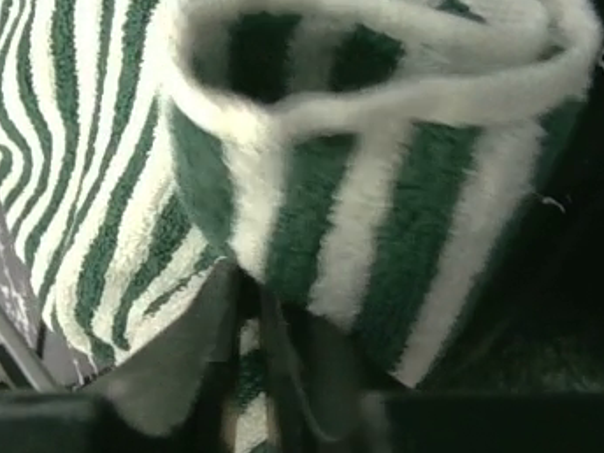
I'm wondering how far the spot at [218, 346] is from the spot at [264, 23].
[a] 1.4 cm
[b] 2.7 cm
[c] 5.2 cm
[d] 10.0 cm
[c] 5.2 cm
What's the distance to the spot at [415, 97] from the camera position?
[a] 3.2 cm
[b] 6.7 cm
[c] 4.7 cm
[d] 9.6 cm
[d] 9.6 cm
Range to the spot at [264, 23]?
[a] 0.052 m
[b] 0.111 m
[b] 0.111 m
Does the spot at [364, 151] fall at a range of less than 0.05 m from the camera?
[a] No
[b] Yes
[a] No
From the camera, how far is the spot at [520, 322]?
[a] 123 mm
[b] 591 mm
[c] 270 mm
[a] 123 mm
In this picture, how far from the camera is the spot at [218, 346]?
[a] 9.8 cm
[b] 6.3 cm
[a] 9.8 cm
